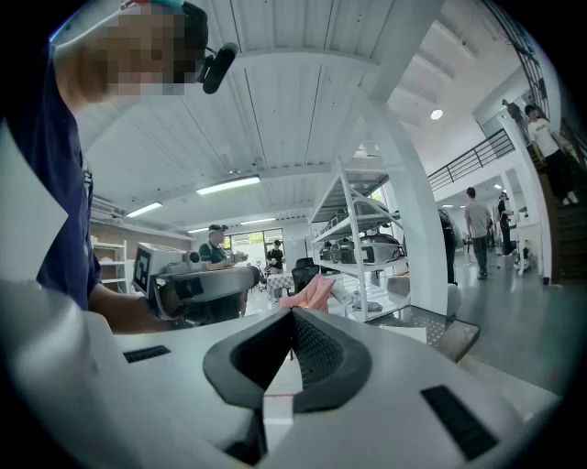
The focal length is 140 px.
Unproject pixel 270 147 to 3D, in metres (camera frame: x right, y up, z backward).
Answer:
(-0.360, 1.319, -1.841)

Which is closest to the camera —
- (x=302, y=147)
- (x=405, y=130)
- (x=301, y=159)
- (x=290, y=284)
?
(x=405, y=130)

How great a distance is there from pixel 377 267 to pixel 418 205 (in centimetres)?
56.3

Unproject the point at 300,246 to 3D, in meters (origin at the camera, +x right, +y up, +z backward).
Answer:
(0.192, -0.366, -4.326)

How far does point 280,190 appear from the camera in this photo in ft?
10.588

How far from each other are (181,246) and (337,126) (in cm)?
540.6

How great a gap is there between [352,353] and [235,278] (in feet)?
0.436

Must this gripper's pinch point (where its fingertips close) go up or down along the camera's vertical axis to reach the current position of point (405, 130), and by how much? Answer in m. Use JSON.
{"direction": "up", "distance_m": 1.021}

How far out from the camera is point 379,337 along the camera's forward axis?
6.2 cm

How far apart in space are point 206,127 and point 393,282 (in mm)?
2817

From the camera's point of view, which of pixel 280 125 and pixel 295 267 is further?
pixel 295 267

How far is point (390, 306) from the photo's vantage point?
1.009m

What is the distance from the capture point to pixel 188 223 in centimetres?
375.1

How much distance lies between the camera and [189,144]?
4.528 ft

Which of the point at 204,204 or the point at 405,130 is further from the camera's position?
the point at 204,204

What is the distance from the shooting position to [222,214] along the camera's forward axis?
3870 mm

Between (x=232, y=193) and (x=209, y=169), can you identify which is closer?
(x=209, y=169)

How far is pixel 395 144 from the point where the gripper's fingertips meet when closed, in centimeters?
135.8

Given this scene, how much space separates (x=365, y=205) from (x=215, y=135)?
1949 mm

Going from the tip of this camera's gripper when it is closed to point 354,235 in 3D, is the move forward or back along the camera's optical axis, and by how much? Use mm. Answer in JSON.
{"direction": "forward", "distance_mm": 889}

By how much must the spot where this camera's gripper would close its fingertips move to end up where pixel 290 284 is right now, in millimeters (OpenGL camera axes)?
(-76, -978, -2694)

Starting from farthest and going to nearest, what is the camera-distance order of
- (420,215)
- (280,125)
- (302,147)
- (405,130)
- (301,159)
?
(301,159) → (302,147) → (280,125) → (405,130) → (420,215)

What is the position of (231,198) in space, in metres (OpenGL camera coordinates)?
(-1.544, 0.914, -3.178)

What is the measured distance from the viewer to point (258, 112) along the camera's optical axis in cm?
123.2

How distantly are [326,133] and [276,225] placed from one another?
10.130 feet

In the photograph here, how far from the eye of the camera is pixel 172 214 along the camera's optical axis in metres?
3.215

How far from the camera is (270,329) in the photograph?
0.083m
